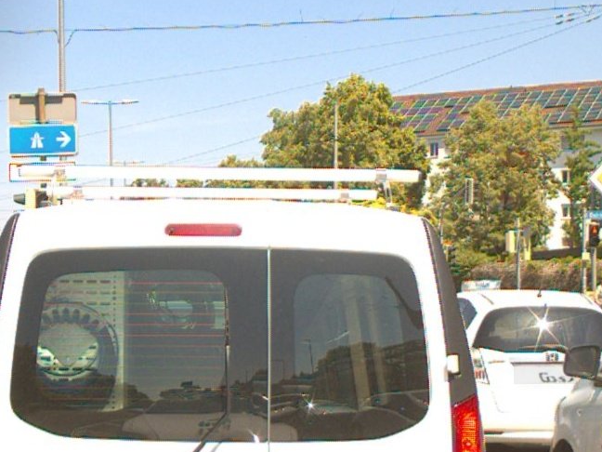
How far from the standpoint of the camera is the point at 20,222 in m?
4.36

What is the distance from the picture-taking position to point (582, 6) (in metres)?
40.4

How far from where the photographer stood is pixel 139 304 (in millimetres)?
5144

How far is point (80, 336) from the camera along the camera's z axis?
4.74 meters

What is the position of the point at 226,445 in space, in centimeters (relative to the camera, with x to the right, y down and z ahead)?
(-22, 61, 434)

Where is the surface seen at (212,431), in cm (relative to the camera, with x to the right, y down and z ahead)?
(-26, 57, 434)

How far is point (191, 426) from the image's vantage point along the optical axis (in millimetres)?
4253

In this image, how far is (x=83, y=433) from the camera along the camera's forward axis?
432 cm

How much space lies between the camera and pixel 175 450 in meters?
4.36

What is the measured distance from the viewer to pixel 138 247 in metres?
4.45

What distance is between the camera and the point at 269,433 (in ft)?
14.2

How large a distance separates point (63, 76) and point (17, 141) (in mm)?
2791

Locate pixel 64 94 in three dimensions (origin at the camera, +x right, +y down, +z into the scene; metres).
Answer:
(-4.51, -2.39, 28.42)
